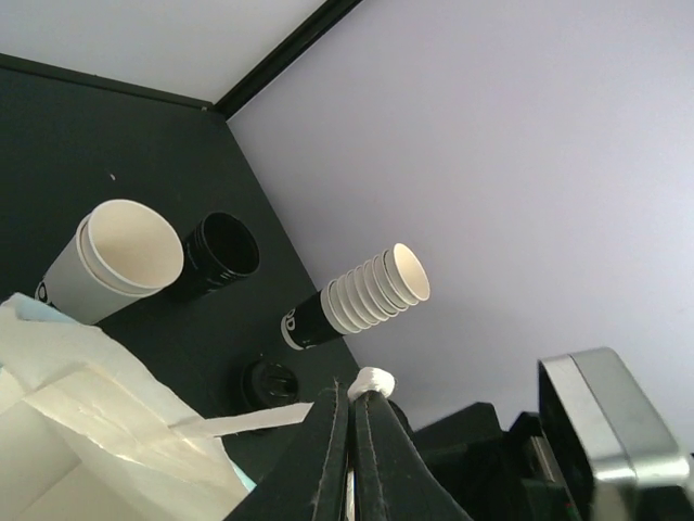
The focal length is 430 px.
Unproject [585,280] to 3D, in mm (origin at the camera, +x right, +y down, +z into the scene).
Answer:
(373, 27, 666)

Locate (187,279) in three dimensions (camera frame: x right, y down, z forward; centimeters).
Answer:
(-19.0, 1.9, 50.1)

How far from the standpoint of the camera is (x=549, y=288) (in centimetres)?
69.0

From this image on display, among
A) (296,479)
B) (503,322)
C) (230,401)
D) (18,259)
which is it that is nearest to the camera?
(296,479)

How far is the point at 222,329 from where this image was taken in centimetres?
57.2

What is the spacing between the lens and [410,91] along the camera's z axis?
0.728 meters

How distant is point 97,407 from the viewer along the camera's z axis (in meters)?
0.145

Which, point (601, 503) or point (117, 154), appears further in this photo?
point (117, 154)

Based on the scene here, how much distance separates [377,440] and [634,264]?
0.710 m

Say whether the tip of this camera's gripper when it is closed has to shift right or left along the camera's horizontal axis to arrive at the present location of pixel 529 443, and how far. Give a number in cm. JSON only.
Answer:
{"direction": "right", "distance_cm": 7.8}

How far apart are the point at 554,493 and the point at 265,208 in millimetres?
703

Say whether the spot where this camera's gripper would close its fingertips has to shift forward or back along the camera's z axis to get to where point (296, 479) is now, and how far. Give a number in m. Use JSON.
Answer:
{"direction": "back", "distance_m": 0.040}

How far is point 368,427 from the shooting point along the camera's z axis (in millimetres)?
71

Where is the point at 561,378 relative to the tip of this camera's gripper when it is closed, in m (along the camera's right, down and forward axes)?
(0.065, 0.002, 0.035)

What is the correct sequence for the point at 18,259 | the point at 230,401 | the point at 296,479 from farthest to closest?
the point at 230,401 > the point at 18,259 > the point at 296,479

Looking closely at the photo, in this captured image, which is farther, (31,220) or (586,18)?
(586,18)

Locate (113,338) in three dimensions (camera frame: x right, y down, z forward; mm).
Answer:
(-247, 78, 444)

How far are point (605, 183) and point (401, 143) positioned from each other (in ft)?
1.073

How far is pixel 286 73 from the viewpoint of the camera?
0.813 m

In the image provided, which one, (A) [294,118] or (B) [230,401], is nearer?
(B) [230,401]

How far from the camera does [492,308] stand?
0.732 meters

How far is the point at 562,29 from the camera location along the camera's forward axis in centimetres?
62.1

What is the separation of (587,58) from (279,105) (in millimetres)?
531

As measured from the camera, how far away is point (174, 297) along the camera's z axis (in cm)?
53.0

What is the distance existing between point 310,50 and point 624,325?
71.2 cm

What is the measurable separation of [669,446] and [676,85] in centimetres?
66.2

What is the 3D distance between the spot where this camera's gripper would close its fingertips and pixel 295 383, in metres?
0.490
